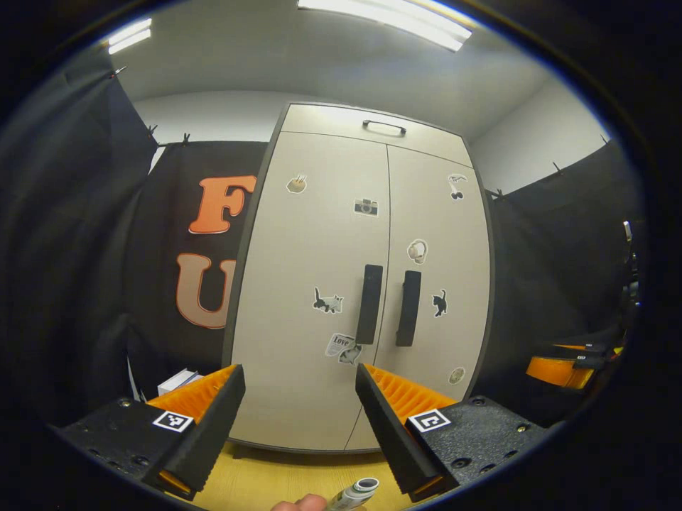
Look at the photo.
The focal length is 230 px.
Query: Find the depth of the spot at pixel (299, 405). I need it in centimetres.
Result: 32.6 cm.
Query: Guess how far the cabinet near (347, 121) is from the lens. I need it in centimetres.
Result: 50.7 cm.
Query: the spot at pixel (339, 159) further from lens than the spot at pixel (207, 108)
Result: No.
